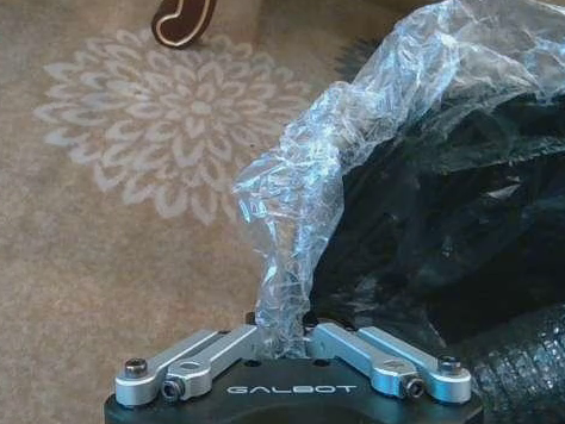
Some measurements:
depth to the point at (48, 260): 48.8 cm.
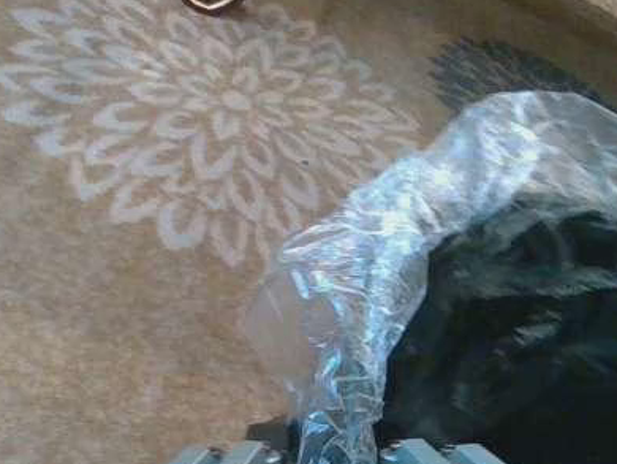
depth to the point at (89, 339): 43.1 cm.
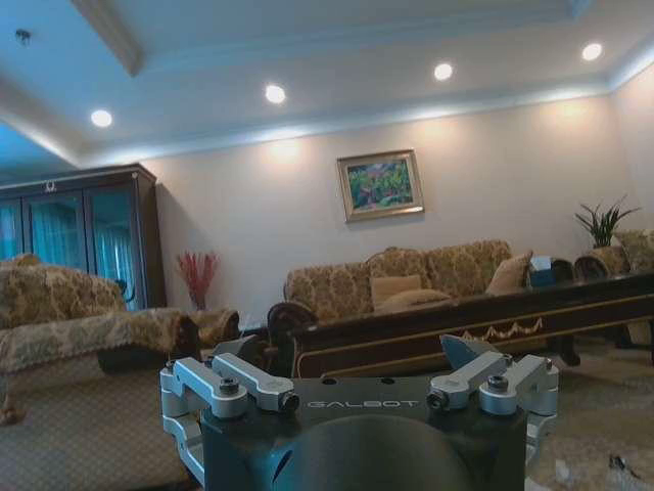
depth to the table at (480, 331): 172.0 cm.
